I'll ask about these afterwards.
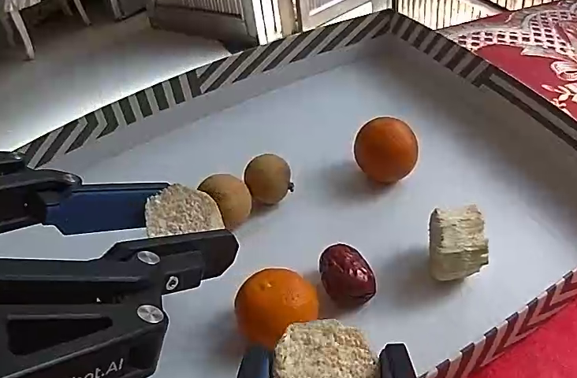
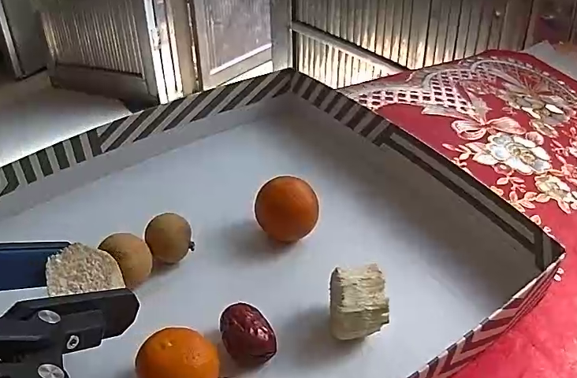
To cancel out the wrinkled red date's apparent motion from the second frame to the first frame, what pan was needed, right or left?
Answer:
right
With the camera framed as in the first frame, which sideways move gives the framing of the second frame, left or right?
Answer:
right
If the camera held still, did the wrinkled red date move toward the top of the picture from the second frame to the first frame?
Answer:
yes
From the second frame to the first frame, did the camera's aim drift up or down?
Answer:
down
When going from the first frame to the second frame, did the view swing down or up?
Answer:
up
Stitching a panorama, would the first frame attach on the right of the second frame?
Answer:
no
